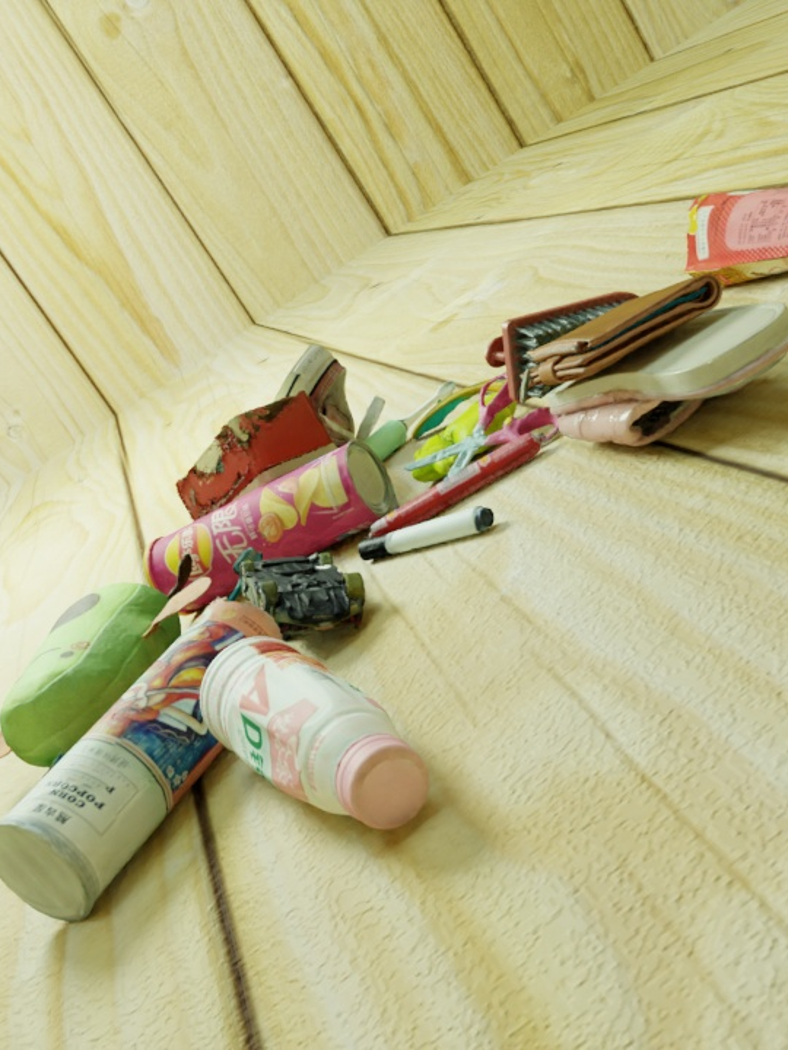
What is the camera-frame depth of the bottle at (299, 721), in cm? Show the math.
Edges: (209, 663), (419, 810)
True size parallel to the image plane ≈ 13.2 cm
Size in the image = √((419 − 209)² + (810 − 663)²) = 256 px
Focal length ≈ 1340 px
Depth = focal length × true size ÷ size in the image = 1340 × 13.2 ÷ 256 = 69.1 cm
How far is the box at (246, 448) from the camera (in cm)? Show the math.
Edges: (177, 490), (317, 412)
True size parallel to the image plane ≈ 14.2 cm
Size in the image = √((317 − 177)² + (490 − 412)²) = 160 px
Depth = focal length × true size ÷ size in the image = 1340 × 14.2 ÷ 160 = 118.9 cm
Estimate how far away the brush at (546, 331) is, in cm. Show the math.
Edges: (626, 292), (521, 403)
True size parallel to the image plane ≈ 11.9 cm
Size in the image = √((626 − 521)² + (403 − 292)²) = 153 px
Depth = focal length × true size ÷ size in the image = 1340 × 11.9 ÷ 153 = 104.2 cm
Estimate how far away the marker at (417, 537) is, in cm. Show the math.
Edges: (359, 553), (494, 515)
True size parallel to the image plane ≈ 9.9 cm
Size in the image = √((494 − 359)² + (553 − 515)²) = 140 px
Depth = focal length × true size ÷ size in the image = 1340 × 9.9 ÷ 140 = 94.8 cm
